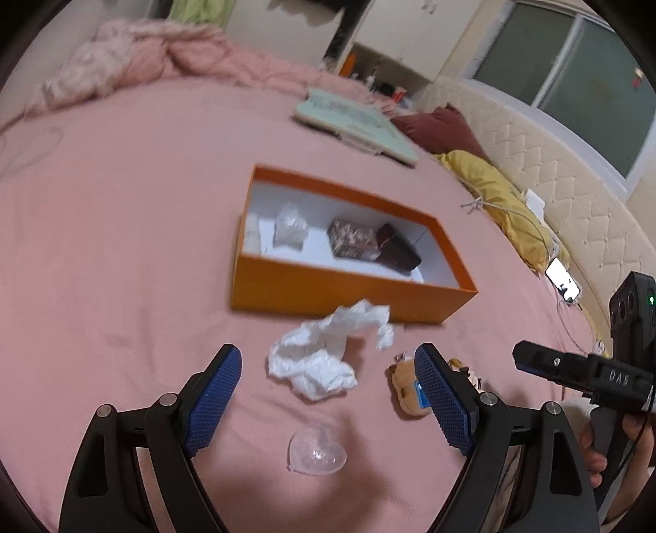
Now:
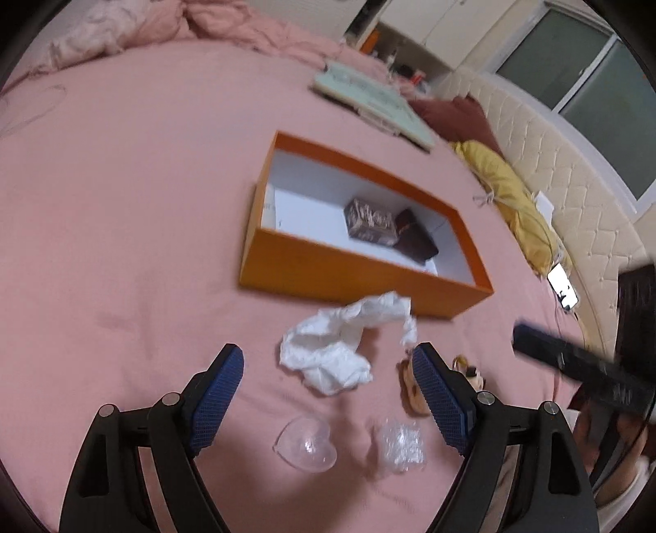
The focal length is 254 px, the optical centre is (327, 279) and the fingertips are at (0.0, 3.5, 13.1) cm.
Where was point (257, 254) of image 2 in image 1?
[244, 279]
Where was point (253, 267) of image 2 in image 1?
[241, 290]
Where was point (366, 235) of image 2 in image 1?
[349, 253]
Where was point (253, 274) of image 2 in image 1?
[242, 296]
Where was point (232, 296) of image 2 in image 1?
[224, 317]
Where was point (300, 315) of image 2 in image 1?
[286, 329]
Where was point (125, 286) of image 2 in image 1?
[126, 310]
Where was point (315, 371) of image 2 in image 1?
[300, 378]
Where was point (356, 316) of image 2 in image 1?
[328, 324]
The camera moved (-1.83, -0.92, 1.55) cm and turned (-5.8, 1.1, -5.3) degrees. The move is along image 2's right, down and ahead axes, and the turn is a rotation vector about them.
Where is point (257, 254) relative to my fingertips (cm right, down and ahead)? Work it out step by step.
Same point in image 1: (244, 279)
Lens distortion: too large to triangulate
Estimated depth ≈ 14.6 cm
Right of the camera ≈ -4.2 cm
Down from the camera ≈ -1.4 cm
From the fingertips = (right, down, depth) - fingertips = (-4.2, -1.4, 14.6) - (0.0, 3.5, 13.1) = (-4.2, -4.9, 1.5) cm
If I closed now, would that point be between the fingertips? no
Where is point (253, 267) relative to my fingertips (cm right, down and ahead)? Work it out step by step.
Same point in image 1: (241, 290)
Lens distortion: too large to triangulate
Estimated depth ≈ 15.7 cm
Right of the camera = (x - centre x) · depth / focal length = (253 - 327) · 15.7 / 254 = -4.6 cm
Down from the camera = (y - centre y) · depth / focal length = (267 - 279) · 15.7 / 254 = -0.7 cm
From the fingertips = (right, down, depth) - fingertips = (-4.6, -0.7, 15.7) - (0.0, 3.5, 13.1) = (-4.6, -4.2, 2.6) cm
If I closed now, would that point be between the fingertips? no
